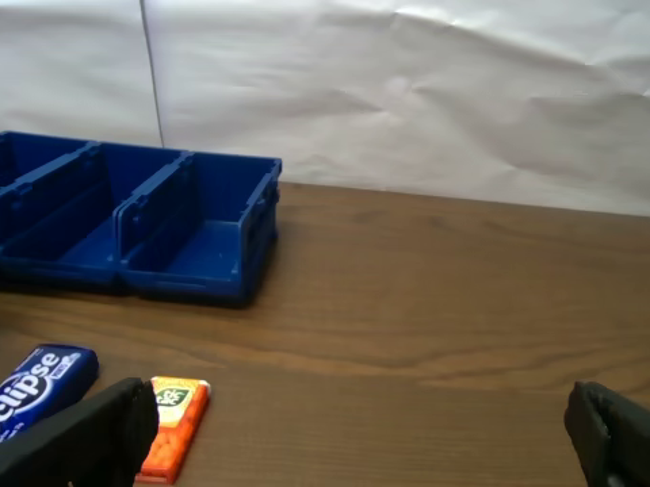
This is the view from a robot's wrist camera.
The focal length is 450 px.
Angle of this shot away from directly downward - 59°
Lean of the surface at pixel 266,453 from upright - 90°
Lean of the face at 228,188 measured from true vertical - 2°
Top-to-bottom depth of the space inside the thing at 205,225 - 81 millimetres
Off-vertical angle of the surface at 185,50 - 1°
